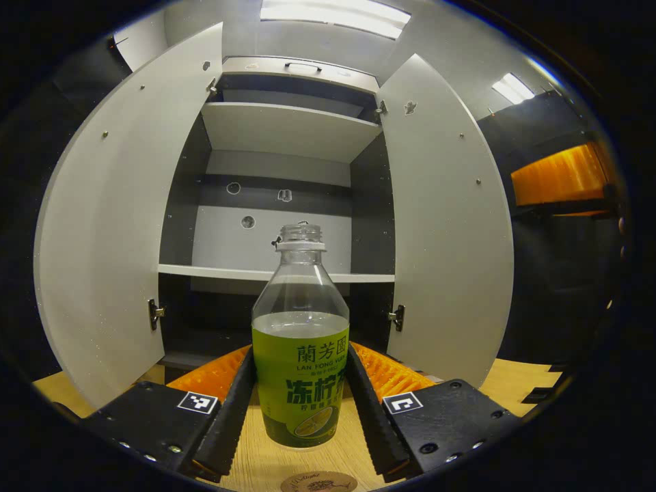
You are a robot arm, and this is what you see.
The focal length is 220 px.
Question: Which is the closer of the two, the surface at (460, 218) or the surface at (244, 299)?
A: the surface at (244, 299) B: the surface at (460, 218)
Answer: B

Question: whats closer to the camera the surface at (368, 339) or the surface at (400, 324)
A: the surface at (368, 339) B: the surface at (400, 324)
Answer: B

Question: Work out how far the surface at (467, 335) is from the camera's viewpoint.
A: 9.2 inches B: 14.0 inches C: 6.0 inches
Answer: A

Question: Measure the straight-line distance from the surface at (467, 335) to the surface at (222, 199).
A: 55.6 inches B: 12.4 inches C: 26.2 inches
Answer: C

